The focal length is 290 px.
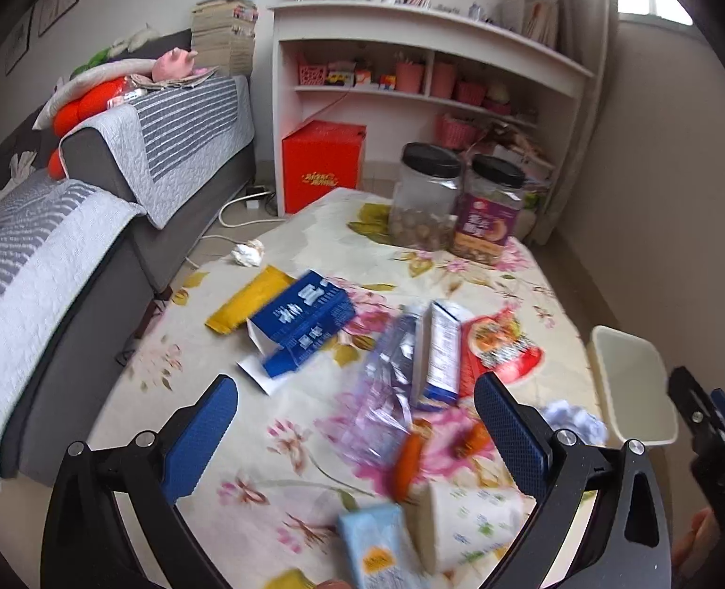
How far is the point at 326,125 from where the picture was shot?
0.989 m

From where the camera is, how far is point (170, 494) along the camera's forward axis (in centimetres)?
5.0

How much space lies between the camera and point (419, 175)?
38.0cm

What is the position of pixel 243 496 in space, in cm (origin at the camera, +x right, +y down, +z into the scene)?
(-10.5, 18.0, 19.7)

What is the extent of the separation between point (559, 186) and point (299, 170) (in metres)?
0.911

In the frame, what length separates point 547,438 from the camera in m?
0.064

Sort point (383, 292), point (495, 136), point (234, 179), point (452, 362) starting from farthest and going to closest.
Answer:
point (234, 179) > point (495, 136) > point (383, 292) > point (452, 362)

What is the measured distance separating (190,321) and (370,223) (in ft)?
1.117

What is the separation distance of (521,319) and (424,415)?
215 mm

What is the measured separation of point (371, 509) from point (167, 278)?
29.42 inches

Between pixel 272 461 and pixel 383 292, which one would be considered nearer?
pixel 272 461

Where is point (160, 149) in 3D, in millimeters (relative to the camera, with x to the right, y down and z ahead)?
(-478, -347, 500)

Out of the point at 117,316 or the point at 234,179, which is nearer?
the point at 117,316

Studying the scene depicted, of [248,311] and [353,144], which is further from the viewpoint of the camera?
[353,144]

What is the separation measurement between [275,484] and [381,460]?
0.100 m

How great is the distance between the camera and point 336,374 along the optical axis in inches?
11.88

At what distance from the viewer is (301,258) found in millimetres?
454

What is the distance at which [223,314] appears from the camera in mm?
328

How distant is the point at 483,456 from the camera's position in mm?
242

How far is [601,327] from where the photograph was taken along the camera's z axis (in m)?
0.375

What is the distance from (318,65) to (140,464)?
1174 mm

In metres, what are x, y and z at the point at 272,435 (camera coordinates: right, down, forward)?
(-0.085, 0.135, 0.244)

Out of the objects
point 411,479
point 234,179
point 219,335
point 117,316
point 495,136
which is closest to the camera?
point 411,479
